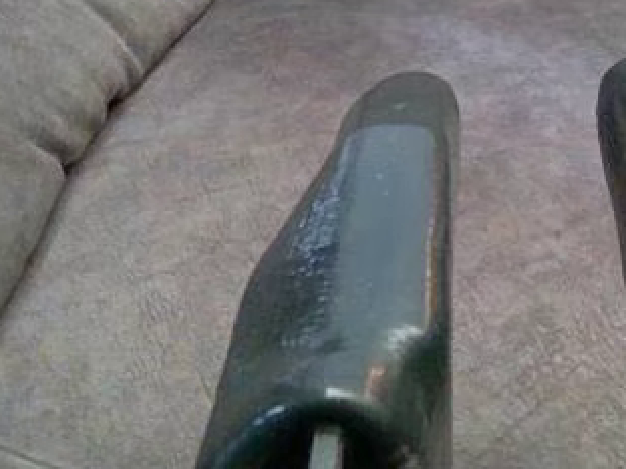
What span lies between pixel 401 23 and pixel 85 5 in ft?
0.608

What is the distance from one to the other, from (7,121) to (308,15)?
22.5 centimetres

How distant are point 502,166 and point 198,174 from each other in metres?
0.141

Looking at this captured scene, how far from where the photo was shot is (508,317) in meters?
0.321

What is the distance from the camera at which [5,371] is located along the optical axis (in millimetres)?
327

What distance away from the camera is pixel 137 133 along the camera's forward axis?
409mm

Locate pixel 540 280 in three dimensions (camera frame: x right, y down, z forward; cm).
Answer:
(9.3, 1.8, 32.8)

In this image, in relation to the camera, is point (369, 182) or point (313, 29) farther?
point (313, 29)

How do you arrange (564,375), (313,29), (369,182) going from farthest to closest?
(313,29), (564,375), (369,182)

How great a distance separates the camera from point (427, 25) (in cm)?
48.6

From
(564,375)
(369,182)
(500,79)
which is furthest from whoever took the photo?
(500,79)

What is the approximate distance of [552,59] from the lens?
0.445 metres

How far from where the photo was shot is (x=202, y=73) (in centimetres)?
45.3

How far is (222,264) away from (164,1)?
0.215 m

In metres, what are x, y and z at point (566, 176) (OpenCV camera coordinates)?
(0.117, -0.027, 0.364)

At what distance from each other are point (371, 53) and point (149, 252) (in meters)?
0.180

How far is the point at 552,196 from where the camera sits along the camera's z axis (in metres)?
0.355

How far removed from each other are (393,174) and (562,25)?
46.5 cm

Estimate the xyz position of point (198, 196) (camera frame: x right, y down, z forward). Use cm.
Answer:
(-5.0, -1.9, 37.2)

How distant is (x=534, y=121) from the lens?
15.51 inches

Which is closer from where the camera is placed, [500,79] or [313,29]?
[500,79]

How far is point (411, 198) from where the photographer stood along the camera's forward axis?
6.5 cm
